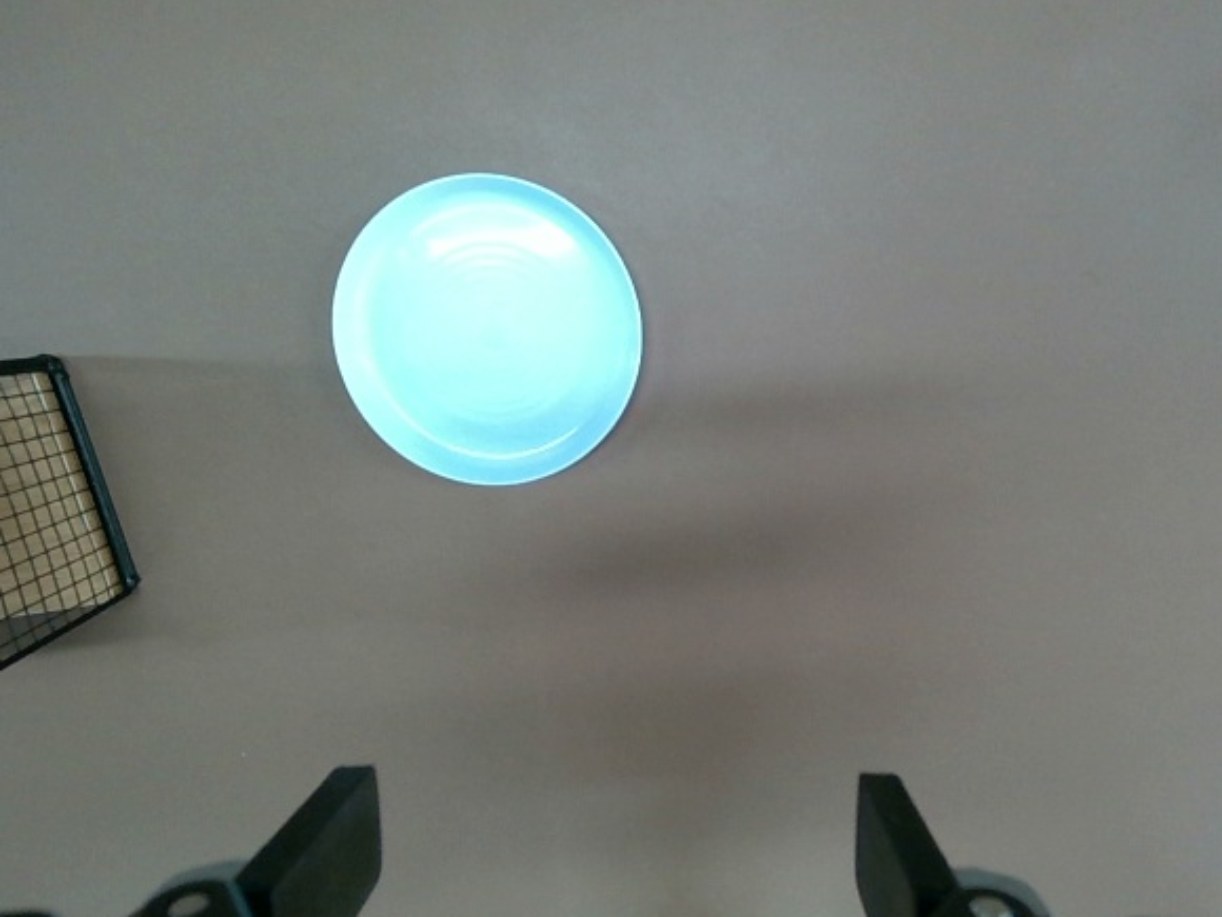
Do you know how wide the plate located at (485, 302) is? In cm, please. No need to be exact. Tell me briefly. For the plate located at (485, 302), the width is 19 centimeters.
